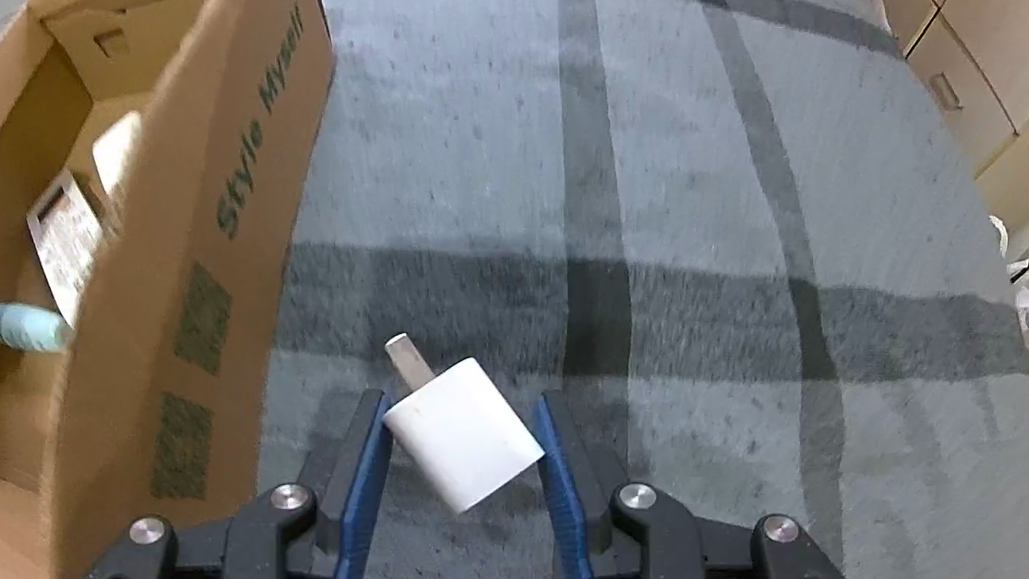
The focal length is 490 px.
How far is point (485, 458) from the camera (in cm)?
9.8
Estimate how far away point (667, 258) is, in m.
0.22
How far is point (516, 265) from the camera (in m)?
0.22
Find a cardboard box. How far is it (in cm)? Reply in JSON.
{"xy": [219, 283], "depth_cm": 15.8}
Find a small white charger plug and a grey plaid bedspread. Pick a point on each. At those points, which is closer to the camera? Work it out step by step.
Small white charger plug: pixel (464, 440), depth ≈ 10.0 cm
Grey plaid bedspread: pixel (631, 140), depth ≈ 24.7 cm
Compare the depths: 10.0 < 24.7
Closer: small white charger plug
